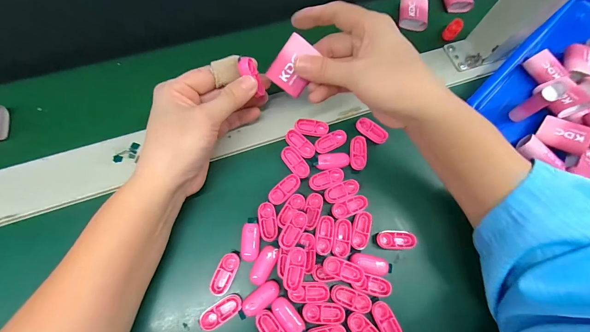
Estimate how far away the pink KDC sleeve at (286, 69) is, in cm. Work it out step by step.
Endpoints: (310, 44), (280, 88)
True span: about 4.4 cm
Span in the image = sqrt((310 - 280)^2 + (88 - 44)^2) = 53 px
Focal length: about 280 px
Depth = focal length * true span / span in the image = 280 * 4.4 / 53 = 23.2 cm
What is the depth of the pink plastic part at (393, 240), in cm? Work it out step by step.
Endpoints: (375, 239), (417, 241)
True span: about 3.8 cm
Span in the image = sqrt((417 - 375)^2 + (241 - 239)^2) = 42 px
Depth = focal length * true span / span in the image = 280 * 3.8 / 42 = 25.3 cm
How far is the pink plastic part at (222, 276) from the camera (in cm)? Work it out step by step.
Endpoints: (234, 252), (214, 295)
True span: about 4.0 cm
Span in the image = sqrt((234 - 214)^2 + (295 - 252)^2) = 47 px
Depth = focal length * true span / span in the image = 280 * 4.0 / 47 = 23.8 cm
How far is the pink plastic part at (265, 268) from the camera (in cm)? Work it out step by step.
Endpoints: (273, 246), (254, 284)
True span: about 3.6 cm
Span in the image = sqrt((273 - 254)^2 + (284 - 246)^2) = 42 px
Depth = focal length * true span / span in the image = 280 * 3.6 / 42 = 24.0 cm
